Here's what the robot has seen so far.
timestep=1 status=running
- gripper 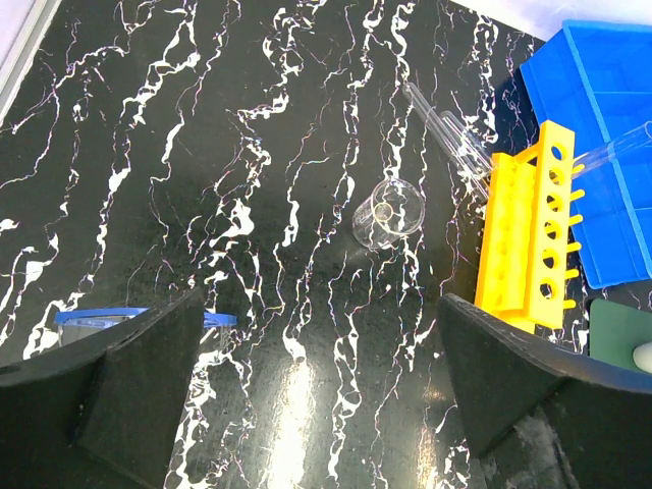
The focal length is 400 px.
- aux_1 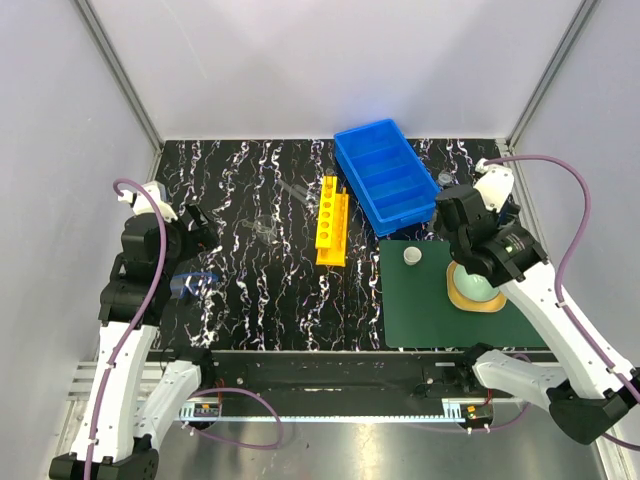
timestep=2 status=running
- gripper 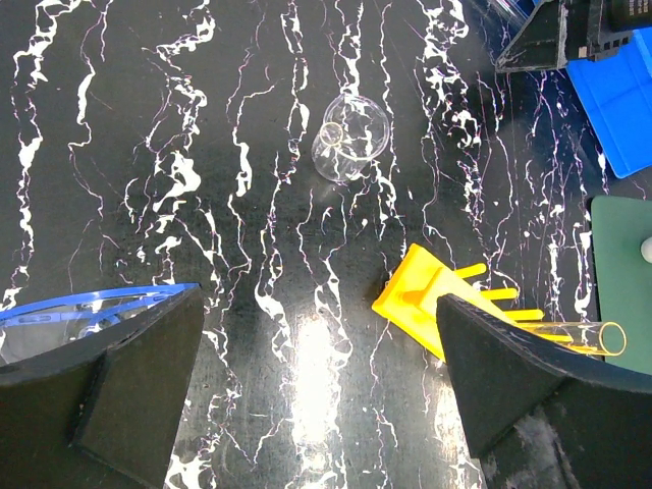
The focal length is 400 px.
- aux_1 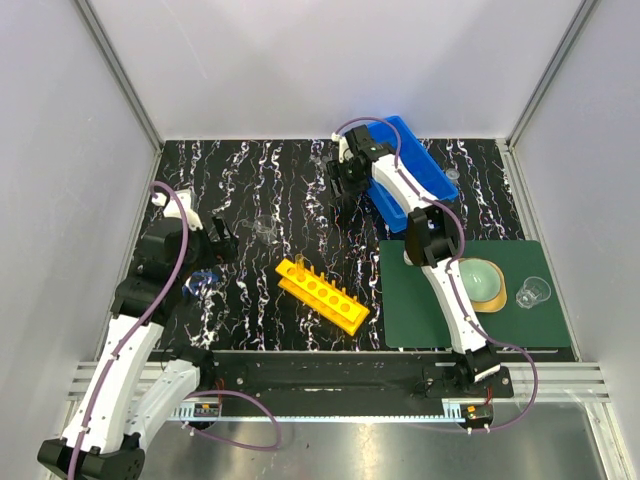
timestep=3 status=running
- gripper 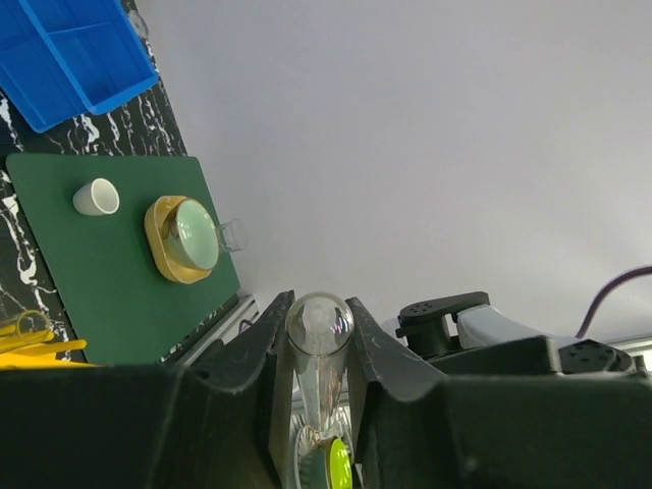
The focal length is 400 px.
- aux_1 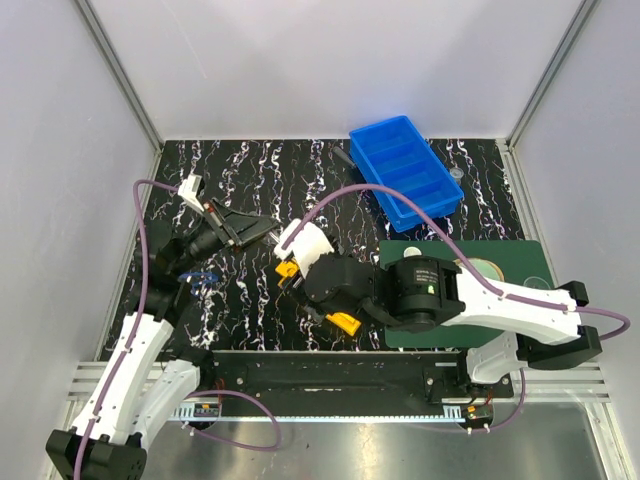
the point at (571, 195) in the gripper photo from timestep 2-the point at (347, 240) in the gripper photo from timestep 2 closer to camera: The point at (347, 240) in the gripper photo from timestep 2
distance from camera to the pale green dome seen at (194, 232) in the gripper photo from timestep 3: 63 centimeters
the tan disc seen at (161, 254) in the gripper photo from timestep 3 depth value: 59 centimeters
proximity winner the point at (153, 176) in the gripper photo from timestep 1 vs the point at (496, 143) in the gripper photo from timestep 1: The point at (153, 176) in the gripper photo from timestep 1
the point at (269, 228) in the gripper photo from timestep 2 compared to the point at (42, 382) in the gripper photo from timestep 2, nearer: The point at (42, 382) in the gripper photo from timestep 2
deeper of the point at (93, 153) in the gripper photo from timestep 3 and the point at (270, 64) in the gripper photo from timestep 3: The point at (270, 64) in the gripper photo from timestep 3
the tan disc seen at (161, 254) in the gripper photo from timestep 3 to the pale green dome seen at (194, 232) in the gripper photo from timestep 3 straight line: 6 centimeters
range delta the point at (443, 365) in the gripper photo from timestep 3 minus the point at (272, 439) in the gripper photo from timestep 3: 19 centimeters
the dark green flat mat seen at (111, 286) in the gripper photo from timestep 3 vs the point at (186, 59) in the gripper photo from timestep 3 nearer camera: The dark green flat mat seen at (111, 286) in the gripper photo from timestep 3
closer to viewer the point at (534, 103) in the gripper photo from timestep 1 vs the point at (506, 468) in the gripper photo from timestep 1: The point at (506, 468) in the gripper photo from timestep 1
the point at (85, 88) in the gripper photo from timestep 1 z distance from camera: 40 centimeters
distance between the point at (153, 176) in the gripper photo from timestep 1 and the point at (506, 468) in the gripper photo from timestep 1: 39 centimeters
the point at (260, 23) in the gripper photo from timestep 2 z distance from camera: 40 centimeters
